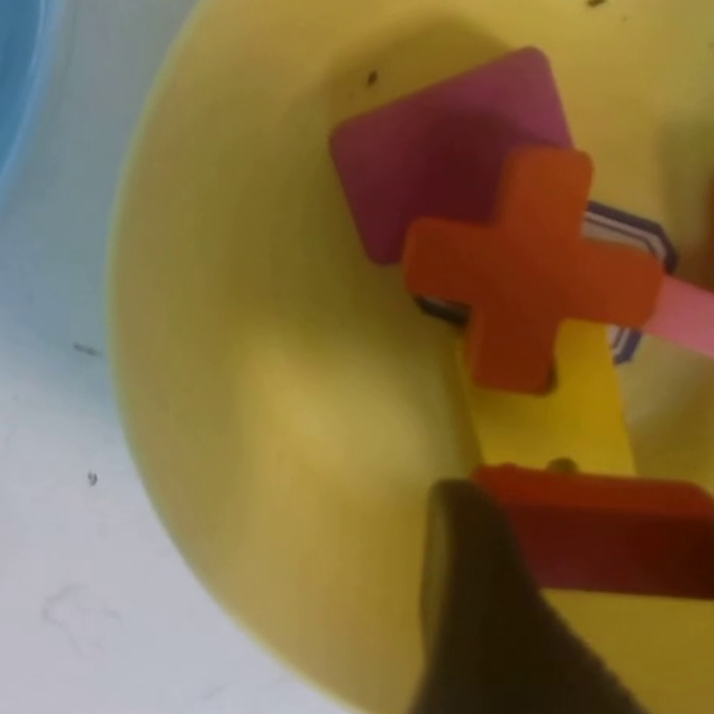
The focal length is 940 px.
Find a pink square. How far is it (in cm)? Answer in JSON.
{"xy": [455, 145], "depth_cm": 13.9}
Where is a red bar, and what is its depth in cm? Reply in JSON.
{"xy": [603, 533], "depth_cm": 11.9}
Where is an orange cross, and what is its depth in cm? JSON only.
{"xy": [531, 270], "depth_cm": 13.1}
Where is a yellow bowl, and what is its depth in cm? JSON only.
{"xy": [239, 424], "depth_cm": 15.0}
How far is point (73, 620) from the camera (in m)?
0.183
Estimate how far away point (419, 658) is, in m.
0.139
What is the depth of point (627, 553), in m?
0.120
